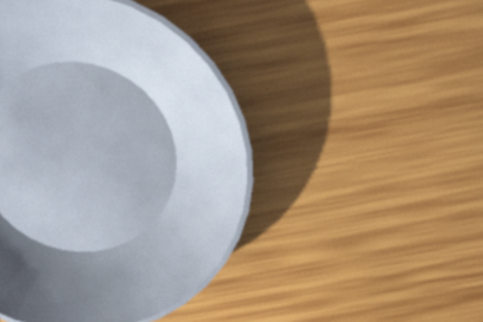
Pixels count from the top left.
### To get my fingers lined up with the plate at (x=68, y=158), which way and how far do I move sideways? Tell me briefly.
About 11.0 centimetres to the left.

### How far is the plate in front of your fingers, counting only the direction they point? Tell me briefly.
Something like 27.5 centimetres.

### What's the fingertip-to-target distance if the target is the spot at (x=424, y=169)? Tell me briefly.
31.8 centimetres from the fingertips.

